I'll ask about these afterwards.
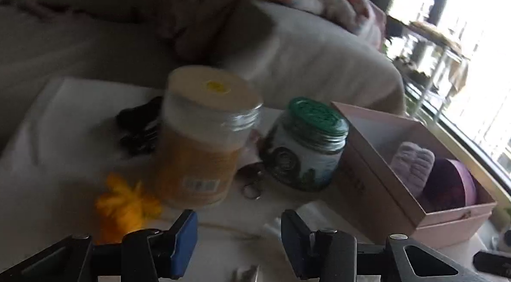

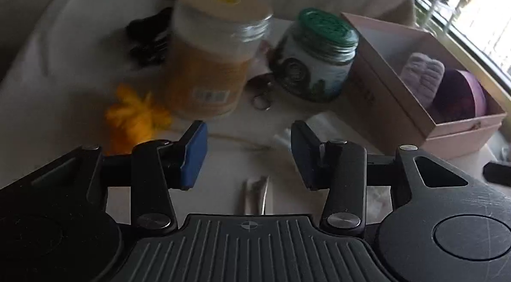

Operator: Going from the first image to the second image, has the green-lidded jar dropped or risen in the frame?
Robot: Risen
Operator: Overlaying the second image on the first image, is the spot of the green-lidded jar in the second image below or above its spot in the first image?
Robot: Above
